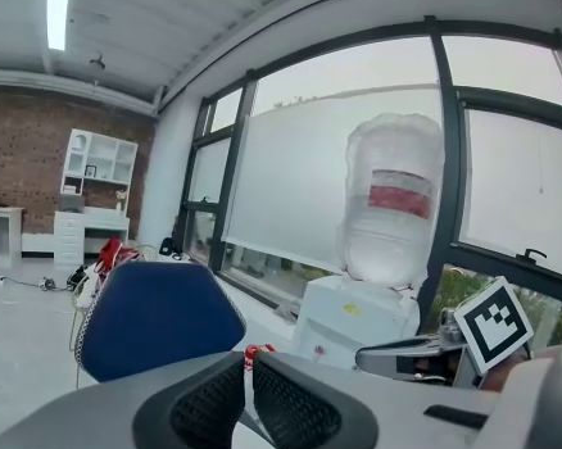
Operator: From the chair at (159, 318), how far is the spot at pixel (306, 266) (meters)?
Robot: 1.17 meters
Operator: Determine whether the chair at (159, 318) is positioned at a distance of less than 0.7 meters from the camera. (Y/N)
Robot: Y.
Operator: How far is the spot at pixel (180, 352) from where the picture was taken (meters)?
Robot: Close to 0.41 meters.
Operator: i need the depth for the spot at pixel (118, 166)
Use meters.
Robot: 2.40 meters, roughly.
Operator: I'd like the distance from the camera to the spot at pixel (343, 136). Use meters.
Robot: About 1.35 meters from the camera.
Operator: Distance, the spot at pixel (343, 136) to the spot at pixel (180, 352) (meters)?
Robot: 1.52 meters
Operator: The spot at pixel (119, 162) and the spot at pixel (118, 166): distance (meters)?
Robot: About 0.06 meters apart.
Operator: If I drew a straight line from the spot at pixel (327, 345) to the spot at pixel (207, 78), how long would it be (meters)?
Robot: I get 2.96 meters.
